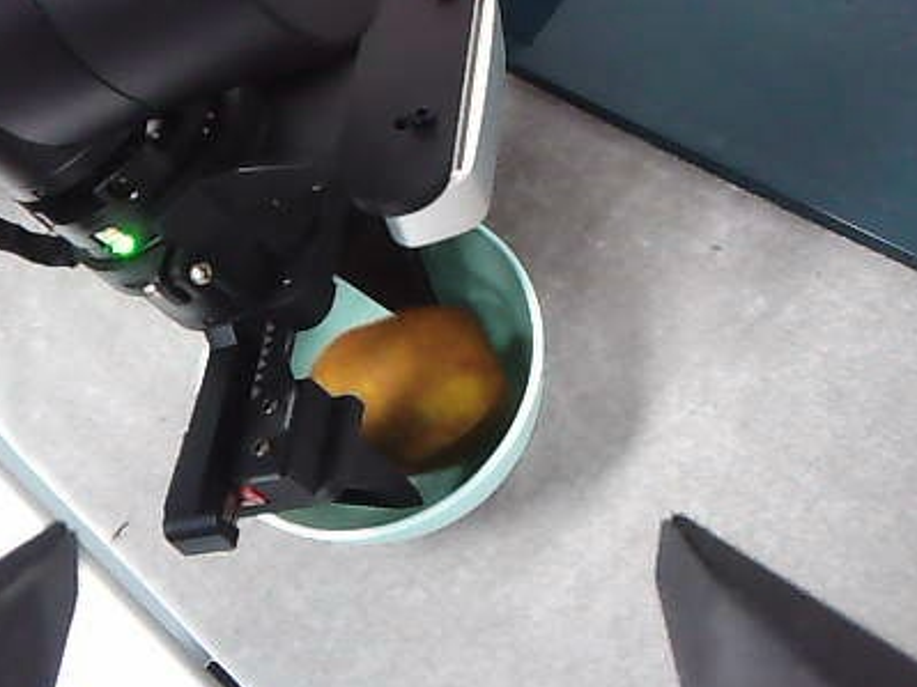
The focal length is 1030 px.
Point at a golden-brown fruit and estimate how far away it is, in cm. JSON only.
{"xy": [424, 371], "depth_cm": 32.7}
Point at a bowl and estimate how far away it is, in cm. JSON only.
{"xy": [474, 272], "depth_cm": 34.8}
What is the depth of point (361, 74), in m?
0.23
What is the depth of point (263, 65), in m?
0.20
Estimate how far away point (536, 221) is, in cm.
39.6
